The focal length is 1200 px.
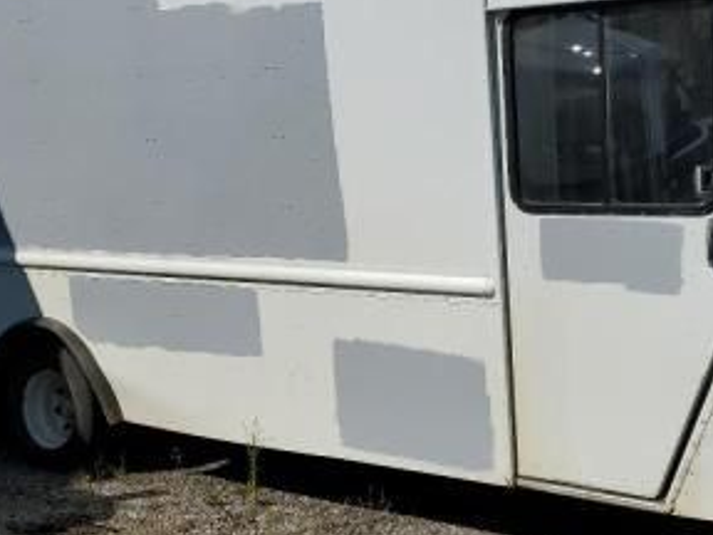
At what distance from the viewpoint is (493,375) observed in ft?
17.0

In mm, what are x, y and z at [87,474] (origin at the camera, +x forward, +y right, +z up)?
(7112, -1557, -1209)

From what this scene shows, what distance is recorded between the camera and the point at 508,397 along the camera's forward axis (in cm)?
515

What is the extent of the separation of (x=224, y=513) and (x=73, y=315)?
1.45 metres

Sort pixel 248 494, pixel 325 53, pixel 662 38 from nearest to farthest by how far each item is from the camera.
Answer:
pixel 662 38, pixel 325 53, pixel 248 494

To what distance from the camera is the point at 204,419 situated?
20.9ft

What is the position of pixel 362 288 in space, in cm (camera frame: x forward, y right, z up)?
(555, 3, -10)

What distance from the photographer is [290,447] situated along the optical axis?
6025 mm

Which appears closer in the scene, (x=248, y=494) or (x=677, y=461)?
(x=677, y=461)

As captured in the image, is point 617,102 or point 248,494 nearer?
point 617,102

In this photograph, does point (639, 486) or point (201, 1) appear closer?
point (639, 486)

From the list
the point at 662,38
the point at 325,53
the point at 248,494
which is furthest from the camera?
the point at 248,494

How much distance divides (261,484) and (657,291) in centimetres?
298

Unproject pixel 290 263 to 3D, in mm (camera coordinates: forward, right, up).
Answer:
(5806, -309, 16)

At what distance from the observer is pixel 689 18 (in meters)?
4.58

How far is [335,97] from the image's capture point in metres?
5.52

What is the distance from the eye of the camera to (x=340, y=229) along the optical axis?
5599mm

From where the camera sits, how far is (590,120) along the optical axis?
15.9 ft

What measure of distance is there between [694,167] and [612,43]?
610mm

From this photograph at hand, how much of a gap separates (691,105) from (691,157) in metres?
0.20

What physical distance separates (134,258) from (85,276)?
0.40 meters

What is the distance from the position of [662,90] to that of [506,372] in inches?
53.6

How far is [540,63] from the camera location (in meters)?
4.97
